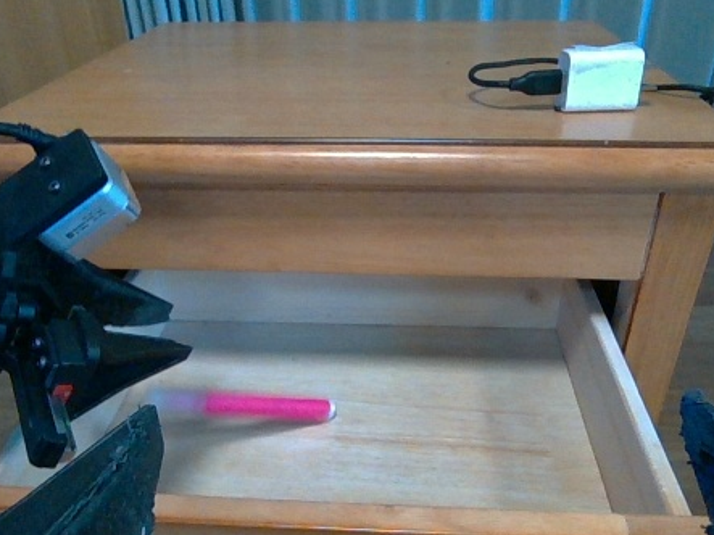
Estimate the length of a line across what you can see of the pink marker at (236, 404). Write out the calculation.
Real span ≈ 13.9 cm
Endpoints: (147, 399), (333, 411)
Span in the image = sqrt((333 - 147)^2 + (411 - 399)^2) = 186 px
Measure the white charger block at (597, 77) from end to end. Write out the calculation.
Real span ≈ 4.9 cm
Endpoints: (564, 78), (642, 76)
Span in the image = sqrt((642 - 564)^2 + (78 - 76)^2) = 78 px
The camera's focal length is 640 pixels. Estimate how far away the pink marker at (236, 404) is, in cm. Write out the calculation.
Distance = focal length * real span / span in the image = 640 * 13.9 / 186 = 47.8 cm
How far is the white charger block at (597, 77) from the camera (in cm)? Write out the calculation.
Distance = focal length * real span / span in the image = 640 * 4.9 / 78 = 40.2 cm
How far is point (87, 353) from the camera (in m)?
0.282
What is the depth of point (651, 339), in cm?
42.3
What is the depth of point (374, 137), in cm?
36.6
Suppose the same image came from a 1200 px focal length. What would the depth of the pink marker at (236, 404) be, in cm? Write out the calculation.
Distance = focal length * real span / span in the image = 1200 * 13.9 / 186 = 89.7 cm
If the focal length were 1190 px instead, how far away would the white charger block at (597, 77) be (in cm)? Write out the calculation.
Distance = focal length * real span / span in the image = 1190 * 4.9 / 78 = 74.8 cm
